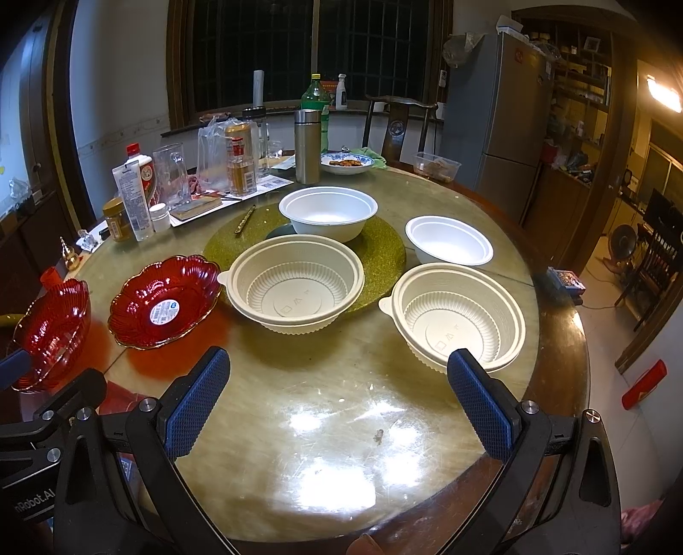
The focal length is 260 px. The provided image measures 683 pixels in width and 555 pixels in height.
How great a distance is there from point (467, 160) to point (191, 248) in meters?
1.561

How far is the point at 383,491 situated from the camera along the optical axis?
17.2 cm

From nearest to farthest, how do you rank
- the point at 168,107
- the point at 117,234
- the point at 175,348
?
the point at 175,348
the point at 117,234
the point at 168,107

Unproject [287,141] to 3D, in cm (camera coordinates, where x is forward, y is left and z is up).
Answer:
(151.5, 33.0, 88.5)

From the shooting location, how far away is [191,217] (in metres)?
0.464

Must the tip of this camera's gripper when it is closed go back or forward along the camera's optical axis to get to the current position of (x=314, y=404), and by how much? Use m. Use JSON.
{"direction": "forward", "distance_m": 0.110}

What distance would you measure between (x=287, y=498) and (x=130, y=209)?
506mm

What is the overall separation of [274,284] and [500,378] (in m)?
0.301

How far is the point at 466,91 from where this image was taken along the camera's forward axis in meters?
1.180

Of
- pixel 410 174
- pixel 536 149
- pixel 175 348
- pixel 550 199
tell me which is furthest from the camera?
pixel 550 199

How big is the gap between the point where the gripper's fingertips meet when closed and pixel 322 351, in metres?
0.166

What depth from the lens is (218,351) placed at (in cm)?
10.0

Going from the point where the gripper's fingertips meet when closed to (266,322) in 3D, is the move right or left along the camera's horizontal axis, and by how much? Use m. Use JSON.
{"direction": "left", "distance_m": 0.064}

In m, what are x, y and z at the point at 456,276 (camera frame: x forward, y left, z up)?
(0.286, -0.137, 0.004)

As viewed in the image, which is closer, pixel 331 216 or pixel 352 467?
pixel 352 467

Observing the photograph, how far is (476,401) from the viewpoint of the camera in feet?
0.260

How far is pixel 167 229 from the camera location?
17.14 inches

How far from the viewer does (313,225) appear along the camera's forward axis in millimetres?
342

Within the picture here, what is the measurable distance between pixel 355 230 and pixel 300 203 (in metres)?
0.119

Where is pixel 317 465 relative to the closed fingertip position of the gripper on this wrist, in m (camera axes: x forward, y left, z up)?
(0.061, 0.020, -0.129)

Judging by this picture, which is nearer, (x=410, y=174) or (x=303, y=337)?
(x=303, y=337)

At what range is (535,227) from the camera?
1.532m

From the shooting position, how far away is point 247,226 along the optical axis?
44.8cm

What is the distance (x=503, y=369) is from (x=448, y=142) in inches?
67.60

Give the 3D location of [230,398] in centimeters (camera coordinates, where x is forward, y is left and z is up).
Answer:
(23.4, 11.1, -12.3)

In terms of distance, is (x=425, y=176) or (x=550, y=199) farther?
(x=550, y=199)

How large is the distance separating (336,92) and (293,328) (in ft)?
5.393
